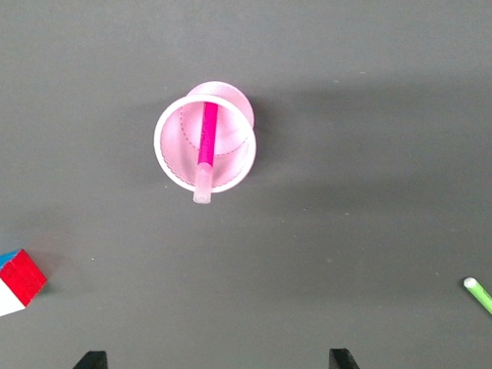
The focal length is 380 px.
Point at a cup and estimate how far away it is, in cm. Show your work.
Position in the image: (236, 169)
Endpoints: (180, 98), (238, 182)
Apparent size = √((238 − 180)² + (182 − 98)²) = 102 px
Physical size ≈ 8.9 cm
Depth = focal length × physical size / apparent size = 380 × 8.9 / 102 = 33.2 cm
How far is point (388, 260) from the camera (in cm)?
50.3
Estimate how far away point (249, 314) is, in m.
0.560
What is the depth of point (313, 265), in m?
0.511
